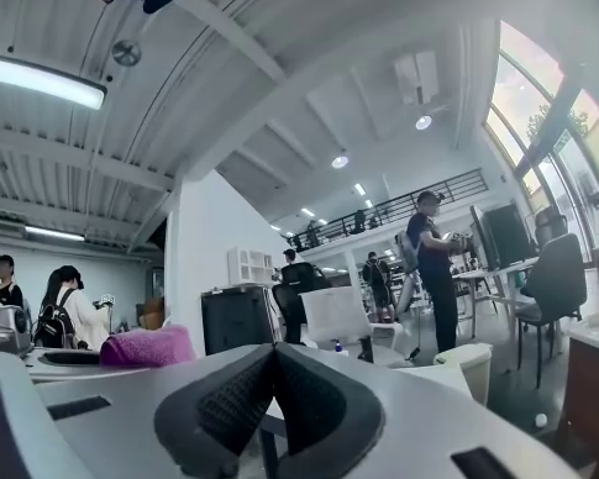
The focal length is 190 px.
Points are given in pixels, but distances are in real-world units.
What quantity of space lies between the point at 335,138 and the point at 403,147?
208.9 cm

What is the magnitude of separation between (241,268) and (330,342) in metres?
2.092

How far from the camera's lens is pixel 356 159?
588.6cm

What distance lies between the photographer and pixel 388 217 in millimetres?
5601

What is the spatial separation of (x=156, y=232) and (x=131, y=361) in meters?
3.749

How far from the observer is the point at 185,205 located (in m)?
1.693

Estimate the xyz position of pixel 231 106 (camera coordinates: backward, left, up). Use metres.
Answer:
(-1.417, 0.565, 1.197)

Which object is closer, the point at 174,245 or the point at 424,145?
the point at 174,245

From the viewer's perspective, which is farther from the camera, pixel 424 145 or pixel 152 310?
pixel 424 145

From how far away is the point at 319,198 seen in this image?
6.526 m

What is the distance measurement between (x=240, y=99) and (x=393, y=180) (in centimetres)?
542.5

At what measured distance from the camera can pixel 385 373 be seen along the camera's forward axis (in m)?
0.064

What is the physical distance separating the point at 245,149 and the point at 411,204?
5086 mm

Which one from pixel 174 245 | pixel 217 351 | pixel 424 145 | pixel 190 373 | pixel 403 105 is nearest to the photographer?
pixel 190 373

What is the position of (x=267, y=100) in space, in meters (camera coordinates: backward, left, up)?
(-1.262, 0.216, 1.078)

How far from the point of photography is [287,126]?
15.774 ft

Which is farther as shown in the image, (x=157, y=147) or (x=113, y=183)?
(x=113, y=183)

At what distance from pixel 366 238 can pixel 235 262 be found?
3832mm

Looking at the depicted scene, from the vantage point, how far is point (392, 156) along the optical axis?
5.401 metres

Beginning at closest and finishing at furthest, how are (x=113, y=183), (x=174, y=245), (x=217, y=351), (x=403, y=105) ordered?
(x=217, y=351)
(x=174, y=245)
(x=113, y=183)
(x=403, y=105)

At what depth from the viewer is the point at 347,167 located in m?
6.051

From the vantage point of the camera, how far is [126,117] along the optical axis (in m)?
1.129

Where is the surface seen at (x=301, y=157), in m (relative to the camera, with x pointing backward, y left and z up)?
(-5.847, -0.120, 2.648)
